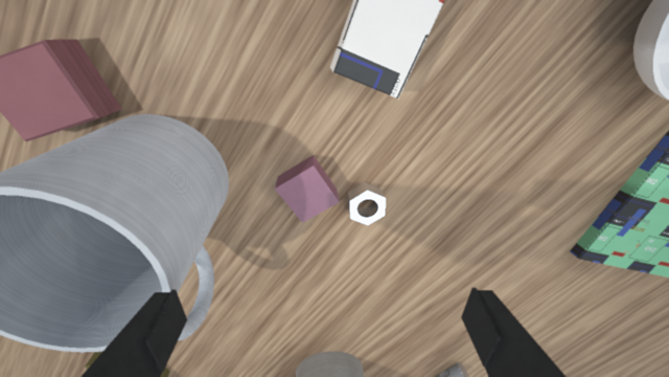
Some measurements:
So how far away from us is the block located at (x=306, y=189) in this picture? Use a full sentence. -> As far as I can tell, the block located at (x=306, y=189) is 19.3 cm from the camera.
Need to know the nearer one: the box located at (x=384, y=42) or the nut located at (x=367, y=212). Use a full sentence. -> Between the box located at (x=384, y=42) and the nut located at (x=367, y=212), the one closer to the camera is the box.
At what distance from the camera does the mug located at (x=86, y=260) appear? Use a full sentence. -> The mug located at (x=86, y=260) has a depth from the camera of 16.6 cm.
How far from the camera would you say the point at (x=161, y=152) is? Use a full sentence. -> The depth of the point at (x=161, y=152) is 14.7 cm.
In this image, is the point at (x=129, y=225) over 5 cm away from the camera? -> yes
